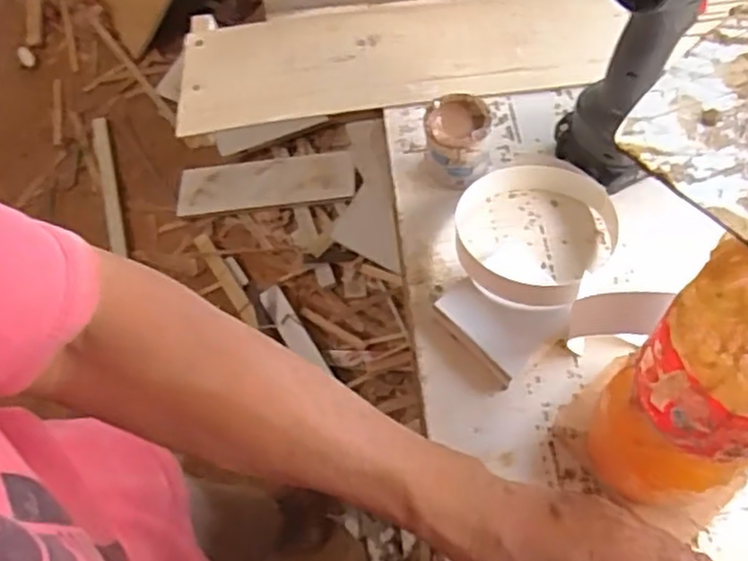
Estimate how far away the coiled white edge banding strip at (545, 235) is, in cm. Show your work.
Edges: (455, 235), (618, 235)
Physical size ≈ 12.6 cm
Size in pixels = 618 - 455 = 163 px
Focal length ≈ 710 px
Distance from the camera = focal length × physical size / size in pixels = 710 × 12.6 / 163 = 54.9 cm
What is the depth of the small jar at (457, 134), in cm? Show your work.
Edges: (457, 94), (457, 185)
Physical size ≈ 7.4 cm
Size in pixels = 185 - 94 = 91 px
Distance from the camera = focal length × physical size / size in pixels = 710 × 7.4 / 91 = 57.7 cm
